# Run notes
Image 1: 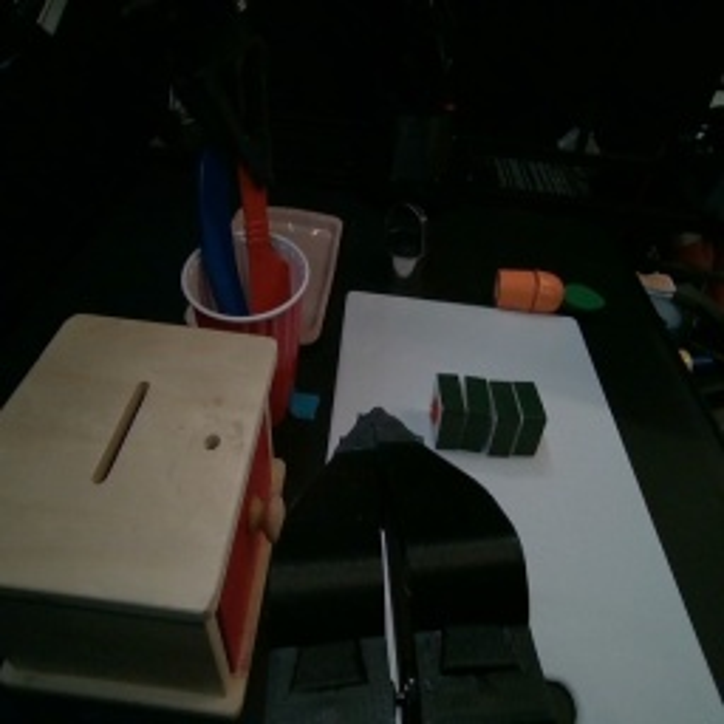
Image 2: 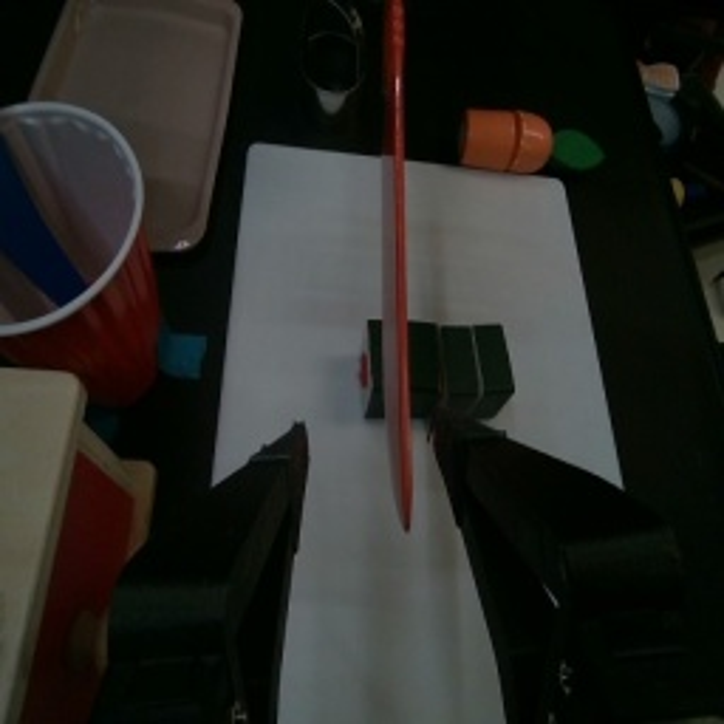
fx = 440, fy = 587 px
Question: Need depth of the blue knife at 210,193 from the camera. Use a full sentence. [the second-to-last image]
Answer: The camera is separated from the blue knife at 210,193 by 35.0 cm.

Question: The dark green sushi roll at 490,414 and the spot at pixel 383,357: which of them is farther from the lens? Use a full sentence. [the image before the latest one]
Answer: When the dark green sushi roll at 490,414 and the spot at pixel 383,357 are compared by camera distance, the farther is the spot at pixel 383,357.

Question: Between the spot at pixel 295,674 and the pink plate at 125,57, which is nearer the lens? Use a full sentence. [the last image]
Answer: Of the pink plate at 125,57 and the spot at pixel 295,674, the shallower in depth is the spot at pixel 295,674.

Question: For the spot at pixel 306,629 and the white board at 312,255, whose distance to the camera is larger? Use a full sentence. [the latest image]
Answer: Looking at the spot at pixel 306,629 and the white board at 312,255, the one further back is the white board at 312,255.

